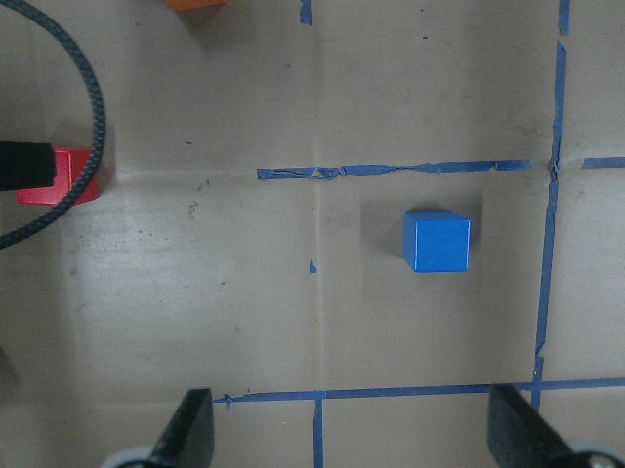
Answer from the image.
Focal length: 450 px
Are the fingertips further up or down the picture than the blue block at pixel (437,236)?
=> down
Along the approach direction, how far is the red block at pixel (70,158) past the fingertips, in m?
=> 0.239
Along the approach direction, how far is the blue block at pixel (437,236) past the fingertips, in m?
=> 0.248
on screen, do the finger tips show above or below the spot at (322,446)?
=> above
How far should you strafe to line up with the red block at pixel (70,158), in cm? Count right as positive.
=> -22.1
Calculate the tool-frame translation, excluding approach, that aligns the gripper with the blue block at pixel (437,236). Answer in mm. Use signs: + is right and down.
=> +96, -28
